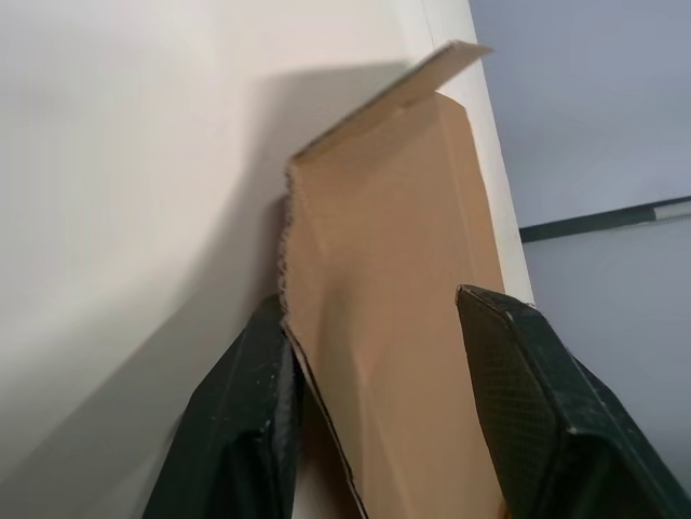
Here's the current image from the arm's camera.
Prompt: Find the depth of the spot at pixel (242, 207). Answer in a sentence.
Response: The camera is separated from the spot at pixel (242, 207) by 9.9 centimeters.

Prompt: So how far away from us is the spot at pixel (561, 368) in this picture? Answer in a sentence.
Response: The distance between the lens and the spot at pixel (561, 368) is 6.4 centimeters.

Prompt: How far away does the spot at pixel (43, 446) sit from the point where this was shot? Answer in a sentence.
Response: The spot at pixel (43, 446) has a depth from the camera of 6.5 centimeters.

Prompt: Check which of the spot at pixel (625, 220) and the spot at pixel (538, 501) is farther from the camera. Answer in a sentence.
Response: Comparing the spot at pixel (538, 501) and the spot at pixel (625, 220), the more distant object is the spot at pixel (625, 220).

